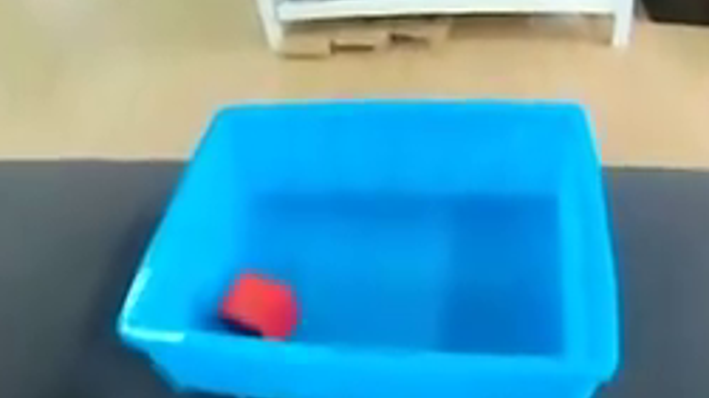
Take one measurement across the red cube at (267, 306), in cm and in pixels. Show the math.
Real size ≈ 4.1 cm
Edge pixels: (226, 293), (298, 317)
Size in pixels = √((298 − 226)² + (317 − 293)²) = 76 px
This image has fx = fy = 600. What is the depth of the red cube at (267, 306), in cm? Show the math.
Distance = focal length × real size / size in pixels = 600 × 4.1 / 76 = 32.4 cm
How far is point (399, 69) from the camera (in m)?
1.730
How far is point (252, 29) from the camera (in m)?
2.029
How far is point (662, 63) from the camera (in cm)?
157.6
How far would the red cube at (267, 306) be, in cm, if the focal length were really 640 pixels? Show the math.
Distance = focal length × real size / size in pixels = 640 × 4.1 / 76 = 34.5 cm
